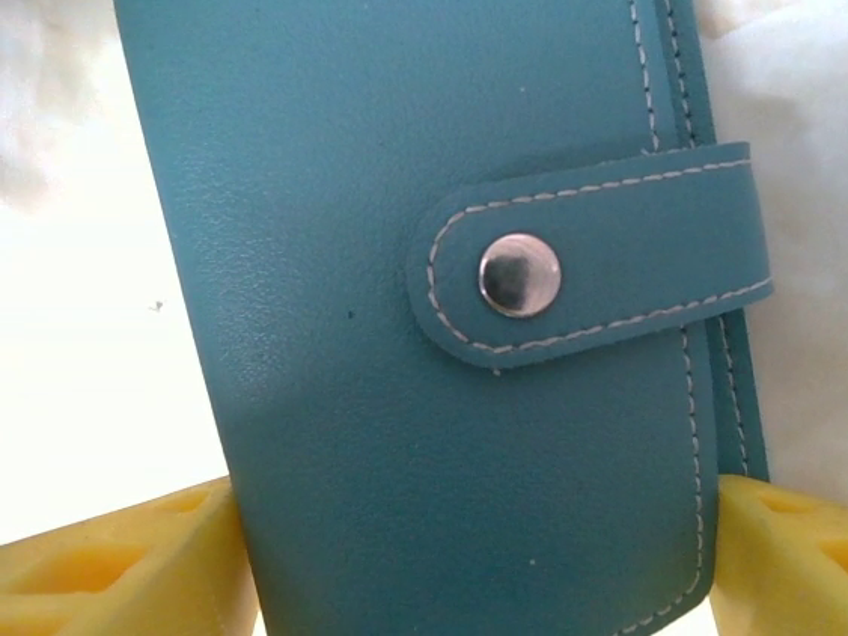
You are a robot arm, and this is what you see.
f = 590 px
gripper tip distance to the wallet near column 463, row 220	5.0 cm
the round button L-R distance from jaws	right 0.4 cm
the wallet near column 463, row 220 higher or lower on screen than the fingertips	higher
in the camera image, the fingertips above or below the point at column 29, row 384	below
